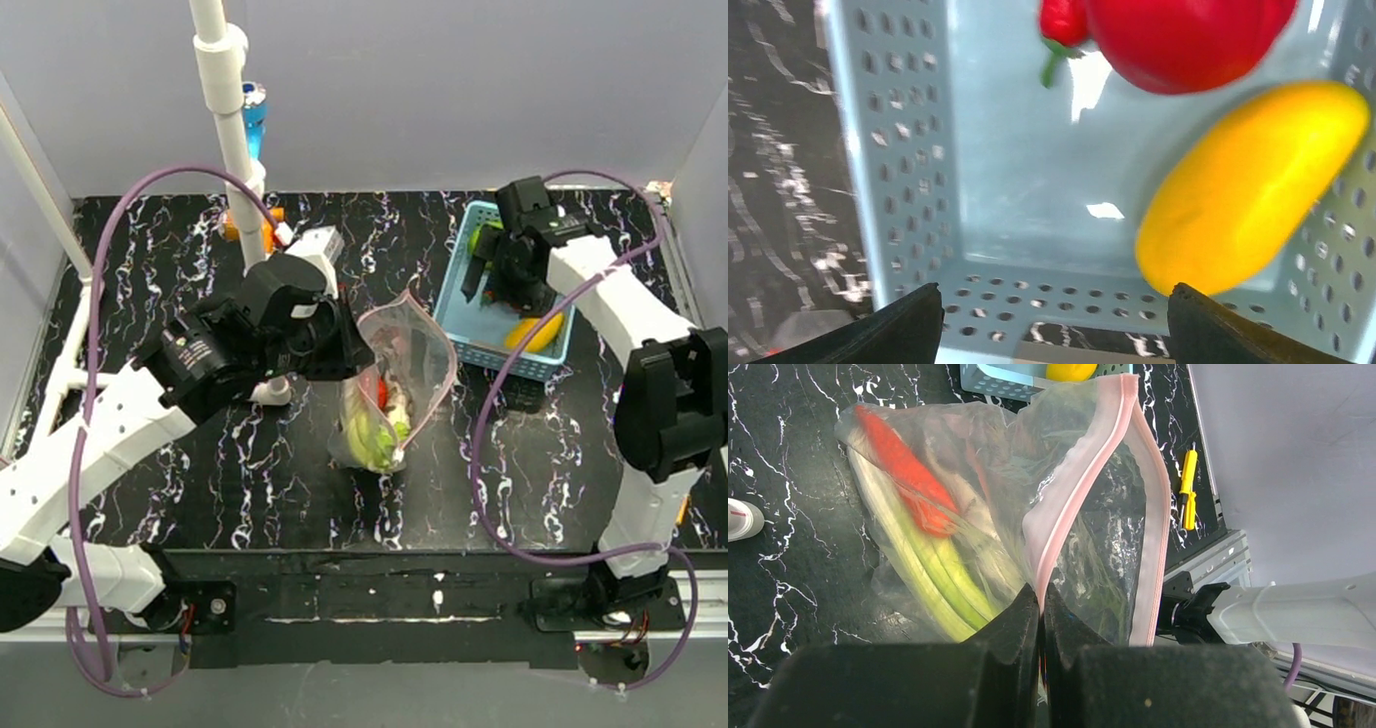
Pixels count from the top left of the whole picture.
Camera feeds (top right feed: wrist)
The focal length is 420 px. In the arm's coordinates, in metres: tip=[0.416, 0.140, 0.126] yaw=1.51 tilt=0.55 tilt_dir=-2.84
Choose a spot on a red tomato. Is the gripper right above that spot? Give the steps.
Red tomato: at (1187, 38)
Spot straight below the gripper: (1091, 208)
Offset right in the image ≈ 0.039 m
Offset up in the image ≈ 0.083 m
Image right, in the arm's axes = (cos(yaw), sin(yaw)) = (cos(1.51), sin(1.51)) = (0.061, 0.998)
Image up, in the arm's axes = (-sin(yaw), cos(yaw)) = (-0.998, 0.061)
Move = offset right × image right + offset up × image up = 0.039 × (0.061, 0.998) + 0.083 × (-0.998, 0.061) = (-0.080, 0.044) m
Goal = tip + move = (0.416, 0.140) + (-0.080, 0.044) = (0.336, 0.184) m
Distance to move = √((-0.080)² + 0.044²) = 0.091 m
Lined up (within 0.02 m)? 0.091 ≥ 0.02, so no
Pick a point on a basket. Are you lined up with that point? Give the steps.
Basket: at (996, 196)
Spot straight below the gripper: (1091, 208)
Offset right in the image ≈ -0.056 m
Offset up in the image ≈ 0.005 m
Image right, in the arm's axes = (cos(yaw), sin(yaw)) = (cos(1.51), sin(1.51)) = (0.061, 0.998)
Image up, in the arm's axes = (-sin(yaw), cos(yaw)) = (-0.998, 0.061)
Move = offset right × image right + offset up × image up = -0.056 × (0.061, 0.998) + 0.005 × (-0.998, 0.061) = (-0.008, -0.056) m
Goal = tip + move = (0.416, 0.140) + (-0.008, -0.056) = (0.408, 0.084) m
Distance to move = √((-0.008)² + (-0.056)²) = 0.057 m
Lined up (within 0.02 m)? 0.057 ≥ 0.02, so no
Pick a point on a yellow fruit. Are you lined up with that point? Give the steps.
Yellow fruit: at (1250, 186)
Spot straight below the gripper: (1091, 208)
Offset right in the image ≈ 0.071 m
Offset up in the image ≈ 0.030 m
Image right, in the arm's axes = (cos(yaw), sin(yaw)) = (cos(1.51), sin(1.51)) = (0.061, 0.998)
Image up, in the arm's axes = (-sin(yaw), cos(yaw)) = (-0.998, 0.061)
Move = offset right × image right + offset up × image up = 0.071 × (0.061, 0.998) + 0.030 × (-0.998, 0.061) = (-0.026, 0.073) m
Goal = tip + move = (0.416, 0.140) + (-0.026, 0.073) = (0.390, 0.213) m
Distance to move = √((-0.026)² + 0.073²) = 0.077 m
Lined up (within 0.02 m)? 0.077 ≥ 0.02, so no
